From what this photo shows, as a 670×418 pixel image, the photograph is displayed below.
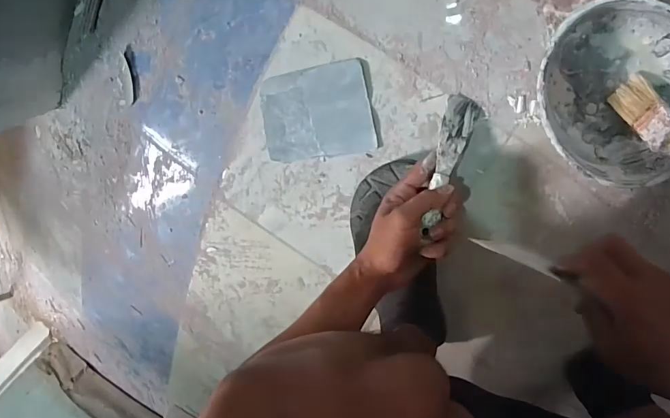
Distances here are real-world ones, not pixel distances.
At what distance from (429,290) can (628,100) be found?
0.326 meters

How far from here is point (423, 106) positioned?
0.466 metres

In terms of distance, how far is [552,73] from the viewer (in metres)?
0.382

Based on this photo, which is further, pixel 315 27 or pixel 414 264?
pixel 315 27

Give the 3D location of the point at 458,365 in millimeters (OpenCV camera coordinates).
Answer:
(177, 239, 582)

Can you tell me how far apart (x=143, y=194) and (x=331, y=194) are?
0.354 metres

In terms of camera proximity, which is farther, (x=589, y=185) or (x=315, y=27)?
(x=315, y=27)

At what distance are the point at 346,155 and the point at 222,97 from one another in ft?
0.648

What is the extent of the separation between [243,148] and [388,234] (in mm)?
263

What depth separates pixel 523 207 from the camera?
1.539ft

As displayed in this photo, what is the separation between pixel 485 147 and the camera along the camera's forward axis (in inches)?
17.89

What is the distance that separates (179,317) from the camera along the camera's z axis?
2.530ft

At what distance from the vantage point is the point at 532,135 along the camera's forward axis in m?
0.430

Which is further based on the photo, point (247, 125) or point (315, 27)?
point (247, 125)

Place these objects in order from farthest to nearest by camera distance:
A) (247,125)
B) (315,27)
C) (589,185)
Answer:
(247,125), (315,27), (589,185)

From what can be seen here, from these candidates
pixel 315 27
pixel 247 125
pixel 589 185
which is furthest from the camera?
pixel 247 125

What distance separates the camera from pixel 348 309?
41.3cm

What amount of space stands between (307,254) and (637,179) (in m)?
0.441

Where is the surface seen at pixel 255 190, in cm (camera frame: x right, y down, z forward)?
(-11.4, -2.6, 58.9)

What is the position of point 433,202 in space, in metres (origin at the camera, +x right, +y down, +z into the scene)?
(0.100, -0.006, 0.419)

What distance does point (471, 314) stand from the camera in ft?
1.861

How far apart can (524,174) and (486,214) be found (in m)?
0.071

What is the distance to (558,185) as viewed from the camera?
0.442 meters
